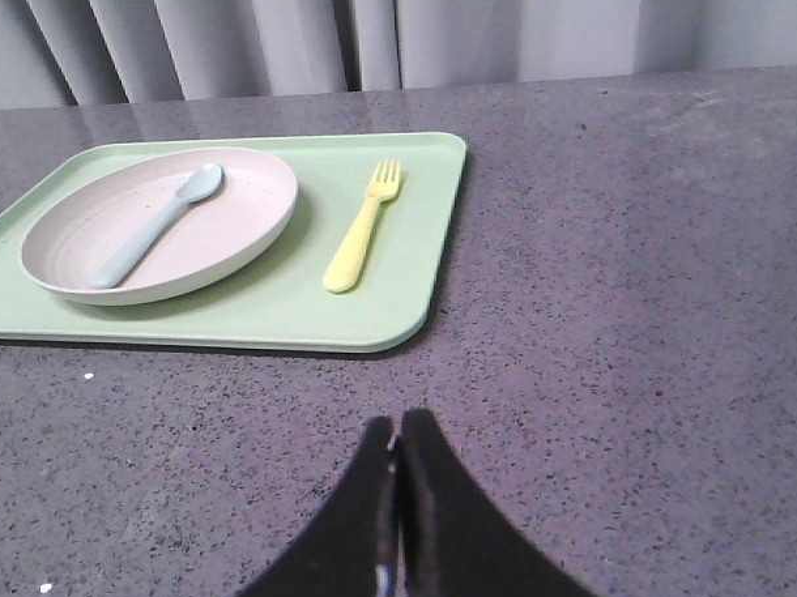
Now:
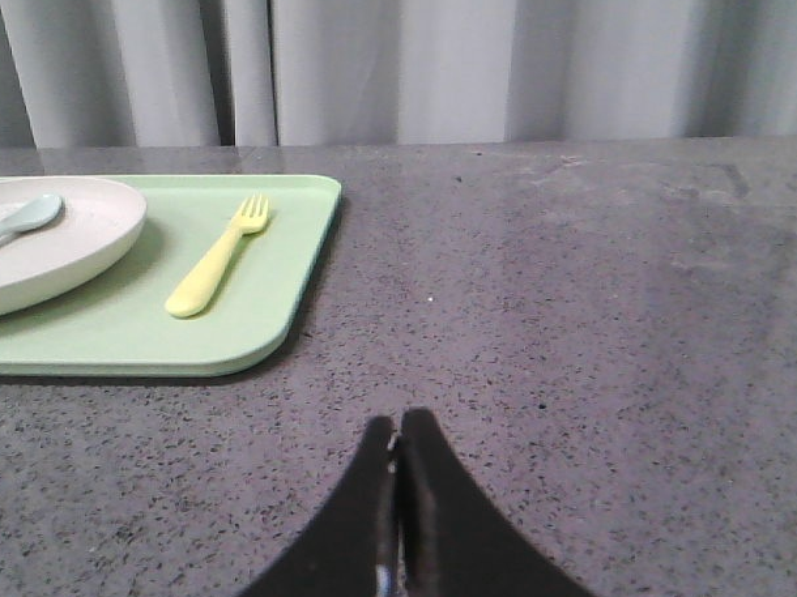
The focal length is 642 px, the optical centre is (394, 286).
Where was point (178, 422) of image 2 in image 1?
[345, 394]
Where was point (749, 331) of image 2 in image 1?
out of view
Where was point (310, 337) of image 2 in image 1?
[446, 314]
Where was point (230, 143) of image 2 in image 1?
[356, 87]
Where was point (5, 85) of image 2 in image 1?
[153, 40]
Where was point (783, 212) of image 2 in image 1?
out of view
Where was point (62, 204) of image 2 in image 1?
[222, 173]
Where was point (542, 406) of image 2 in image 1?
[659, 394]
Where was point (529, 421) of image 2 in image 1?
[646, 408]
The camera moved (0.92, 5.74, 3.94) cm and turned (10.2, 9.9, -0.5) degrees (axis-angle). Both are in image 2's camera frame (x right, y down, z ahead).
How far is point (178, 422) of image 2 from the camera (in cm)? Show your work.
In image 1: (345, 394)
Lens distortion: small
Without the rotation = (345, 394) rotated by (-10.2, -9.9, 0.5) degrees = (224, 521)
Parallax in y = 521 - 422 = 99 px
Pixels from centre = 521 - 286 = 235 px
Depth = (focal length * move down - pixels from centre * move ahead) / parallax = (642 * 5.74 - 235 * 3.94) / 99 = (3685.08 - 925.9) / 99 = 2759.18 / 99 = 27.9 cm
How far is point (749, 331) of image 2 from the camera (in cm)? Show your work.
In image 1: out of view, so can't triangulate
Estimated depth: about 32.4 cm
